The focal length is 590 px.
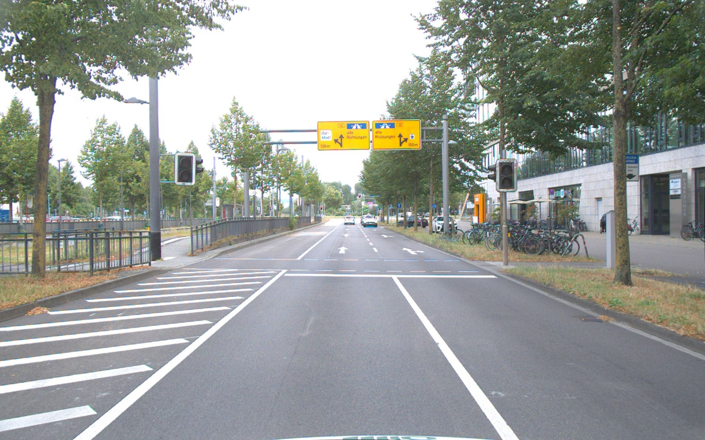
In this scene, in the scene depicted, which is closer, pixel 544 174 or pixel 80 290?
pixel 80 290

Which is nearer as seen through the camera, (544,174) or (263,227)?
(263,227)

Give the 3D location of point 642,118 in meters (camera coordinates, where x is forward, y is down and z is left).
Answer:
(15.51, -2.43, -7.45)

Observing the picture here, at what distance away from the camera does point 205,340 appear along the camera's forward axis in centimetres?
726

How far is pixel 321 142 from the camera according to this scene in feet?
120

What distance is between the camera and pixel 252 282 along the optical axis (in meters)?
13.5

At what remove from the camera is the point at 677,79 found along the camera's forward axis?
11.7m

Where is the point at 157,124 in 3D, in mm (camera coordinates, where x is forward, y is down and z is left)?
(18909, -2809, 6404)

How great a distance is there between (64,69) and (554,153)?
1710 centimetres

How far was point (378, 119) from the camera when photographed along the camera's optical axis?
43.2m

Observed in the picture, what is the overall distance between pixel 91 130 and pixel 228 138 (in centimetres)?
1533

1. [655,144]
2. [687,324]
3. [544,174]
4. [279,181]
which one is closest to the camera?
[687,324]

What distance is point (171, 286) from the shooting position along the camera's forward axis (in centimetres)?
1254

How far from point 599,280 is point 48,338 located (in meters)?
10.2

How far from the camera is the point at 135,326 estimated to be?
822 centimetres

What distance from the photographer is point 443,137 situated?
3667 centimetres

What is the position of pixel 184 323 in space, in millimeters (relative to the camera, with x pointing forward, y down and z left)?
(8367, 1446, 2445)

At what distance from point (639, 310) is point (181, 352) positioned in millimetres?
6606

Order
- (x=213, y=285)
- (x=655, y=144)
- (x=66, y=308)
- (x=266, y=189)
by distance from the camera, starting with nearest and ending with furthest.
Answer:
(x=66, y=308), (x=213, y=285), (x=655, y=144), (x=266, y=189)

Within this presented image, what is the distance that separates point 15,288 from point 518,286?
32.9ft

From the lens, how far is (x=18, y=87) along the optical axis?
35.3 feet

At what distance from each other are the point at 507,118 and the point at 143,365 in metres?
20.6

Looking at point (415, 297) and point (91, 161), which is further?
point (91, 161)
